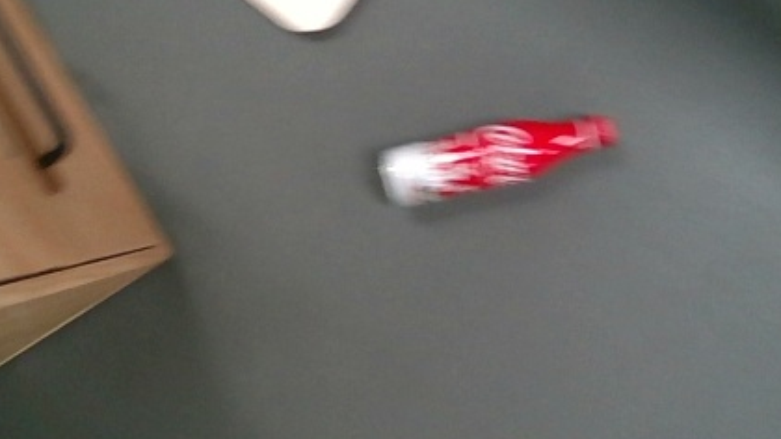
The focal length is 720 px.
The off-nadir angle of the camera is 8°.
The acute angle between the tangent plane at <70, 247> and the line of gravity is 1°.
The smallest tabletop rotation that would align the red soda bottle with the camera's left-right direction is 13°.
